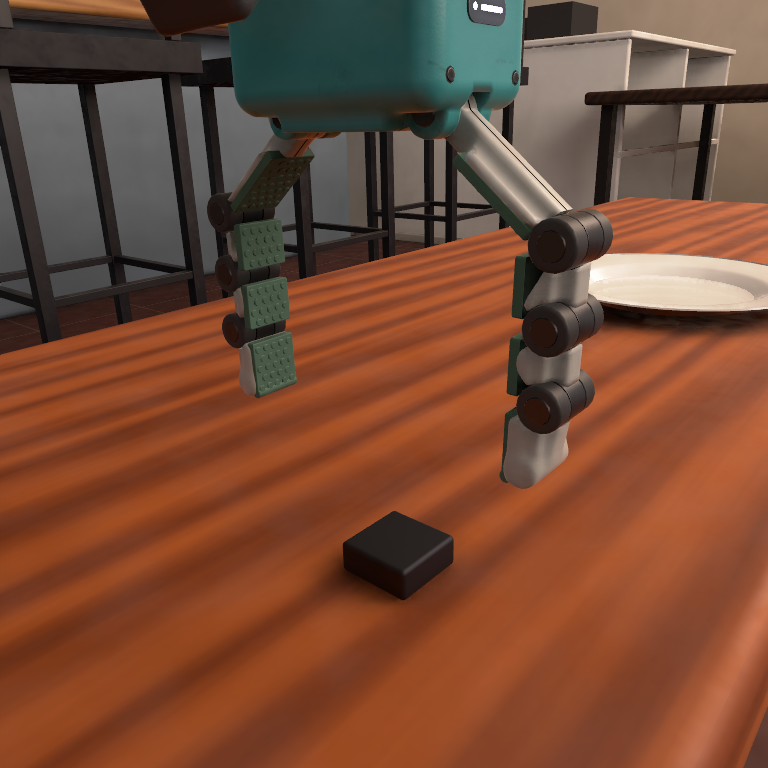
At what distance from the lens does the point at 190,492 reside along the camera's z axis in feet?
1.17

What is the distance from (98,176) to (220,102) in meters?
1.48

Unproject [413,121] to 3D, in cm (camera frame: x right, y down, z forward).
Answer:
(0.9, -7.6, 20.0)

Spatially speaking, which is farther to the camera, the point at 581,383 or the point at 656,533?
the point at 656,533

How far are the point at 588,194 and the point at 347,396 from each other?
3035mm

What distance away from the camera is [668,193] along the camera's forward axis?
367.6 centimetres

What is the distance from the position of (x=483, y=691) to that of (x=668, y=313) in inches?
19.27

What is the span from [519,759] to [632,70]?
403.6cm

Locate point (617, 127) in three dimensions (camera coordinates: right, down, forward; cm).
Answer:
(102.7, -112.8, 303.5)

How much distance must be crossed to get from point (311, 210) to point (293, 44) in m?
2.21

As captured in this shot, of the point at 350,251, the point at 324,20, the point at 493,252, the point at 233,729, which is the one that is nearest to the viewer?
the point at 324,20

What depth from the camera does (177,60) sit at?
4.709 ft

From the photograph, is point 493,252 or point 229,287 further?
point 493,252

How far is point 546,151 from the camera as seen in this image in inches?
128.99

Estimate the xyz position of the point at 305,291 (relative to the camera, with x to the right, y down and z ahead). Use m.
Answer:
(-0.088, -0.103, 0.770)

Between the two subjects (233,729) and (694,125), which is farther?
(694,125)

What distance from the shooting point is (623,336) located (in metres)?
0.58

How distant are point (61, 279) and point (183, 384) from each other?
8.121ft

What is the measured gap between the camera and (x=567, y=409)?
0.20 meters

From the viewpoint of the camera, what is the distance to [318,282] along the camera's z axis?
81.2 centimetres

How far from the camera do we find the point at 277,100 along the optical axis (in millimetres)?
214

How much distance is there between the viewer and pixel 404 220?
3937mm

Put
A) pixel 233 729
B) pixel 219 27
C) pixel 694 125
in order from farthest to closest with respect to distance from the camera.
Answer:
1. pixel 694 125
2. pixel 219 27
3. pixel 233 729
